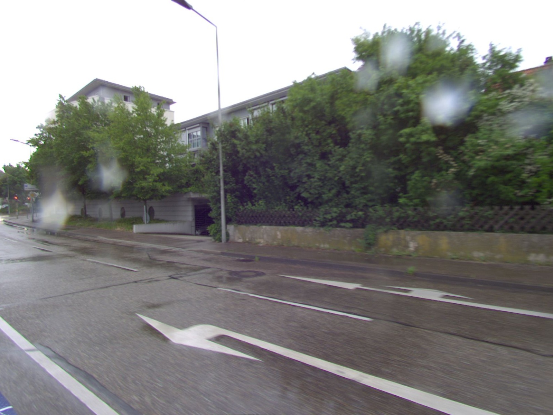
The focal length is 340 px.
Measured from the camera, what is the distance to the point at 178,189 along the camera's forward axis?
23.2 metres

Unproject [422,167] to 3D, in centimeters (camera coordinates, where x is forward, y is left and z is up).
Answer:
(1032, -419, 112)

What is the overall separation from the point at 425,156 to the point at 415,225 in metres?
1.87

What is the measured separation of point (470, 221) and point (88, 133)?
2155 centimetres

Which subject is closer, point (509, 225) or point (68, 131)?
point (509, 225)

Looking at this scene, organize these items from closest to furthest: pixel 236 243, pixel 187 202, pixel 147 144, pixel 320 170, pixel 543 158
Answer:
pixel 543 158 < pixel 320 170 < pixel 236 243 < pixel 147 144 < pixel 187 202

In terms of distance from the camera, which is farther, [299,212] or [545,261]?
[299,212]

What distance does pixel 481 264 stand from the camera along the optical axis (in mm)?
8372

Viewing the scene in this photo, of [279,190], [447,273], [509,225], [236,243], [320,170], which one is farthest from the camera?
[236,243]

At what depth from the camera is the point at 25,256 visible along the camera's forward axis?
11.3 m

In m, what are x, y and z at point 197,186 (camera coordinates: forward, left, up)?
(22.12, 5.13, 1.34)

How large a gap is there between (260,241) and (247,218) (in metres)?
1.05

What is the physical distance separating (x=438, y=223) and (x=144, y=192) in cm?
1680

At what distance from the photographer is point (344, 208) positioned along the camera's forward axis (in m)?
11.0

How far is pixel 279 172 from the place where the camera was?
39.1 feet

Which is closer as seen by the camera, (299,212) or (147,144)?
(299,212)

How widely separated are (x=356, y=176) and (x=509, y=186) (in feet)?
12.4

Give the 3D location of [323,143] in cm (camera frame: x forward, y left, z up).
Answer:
(1191, -159, 212)

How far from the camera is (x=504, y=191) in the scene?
8.44m

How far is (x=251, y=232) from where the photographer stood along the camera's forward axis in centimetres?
1290

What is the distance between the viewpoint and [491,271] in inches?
323

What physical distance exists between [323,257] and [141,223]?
1594 centimetres

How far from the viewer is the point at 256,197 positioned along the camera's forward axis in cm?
1473
